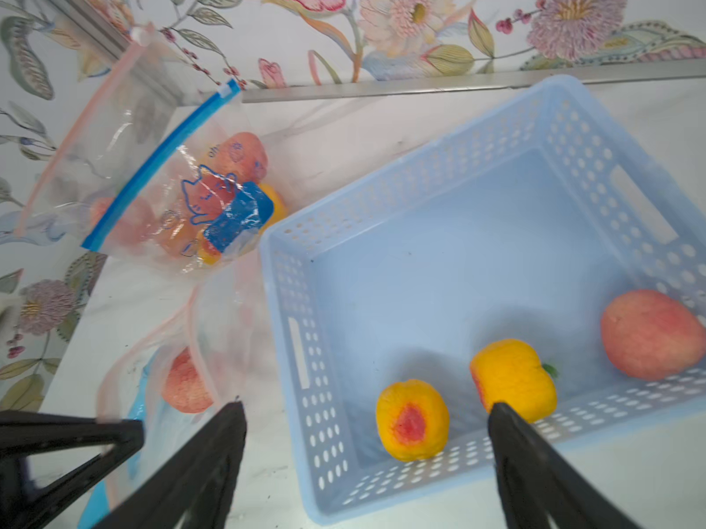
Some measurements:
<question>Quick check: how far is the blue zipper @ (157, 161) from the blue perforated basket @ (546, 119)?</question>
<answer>Around 41.4 cm</answer>
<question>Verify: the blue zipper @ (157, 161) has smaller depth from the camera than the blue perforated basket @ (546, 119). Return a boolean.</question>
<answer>False</answer>
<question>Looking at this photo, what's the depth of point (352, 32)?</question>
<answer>Around 40.0 cm</answer>
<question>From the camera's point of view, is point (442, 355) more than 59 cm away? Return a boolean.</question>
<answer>False</answer>
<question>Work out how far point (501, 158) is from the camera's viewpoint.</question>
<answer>Around 31.6 cm</answer>
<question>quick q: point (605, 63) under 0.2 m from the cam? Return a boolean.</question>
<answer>False</answer>
